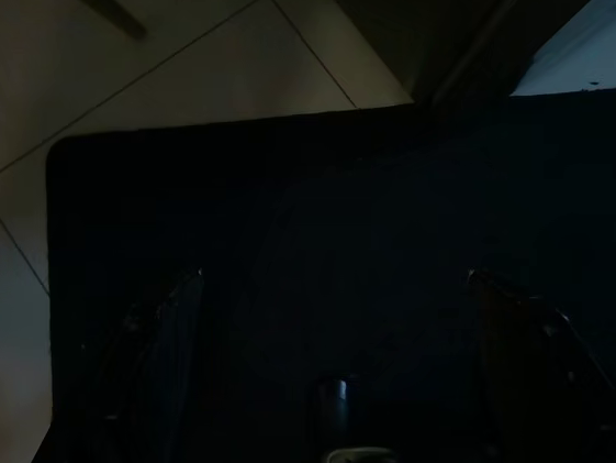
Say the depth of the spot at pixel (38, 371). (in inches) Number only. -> 23.7
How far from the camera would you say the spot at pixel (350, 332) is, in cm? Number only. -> 63.1
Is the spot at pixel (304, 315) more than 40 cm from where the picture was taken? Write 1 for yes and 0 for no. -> 1
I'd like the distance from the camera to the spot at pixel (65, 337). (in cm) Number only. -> 60.9
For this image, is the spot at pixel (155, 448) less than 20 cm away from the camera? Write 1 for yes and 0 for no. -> 1
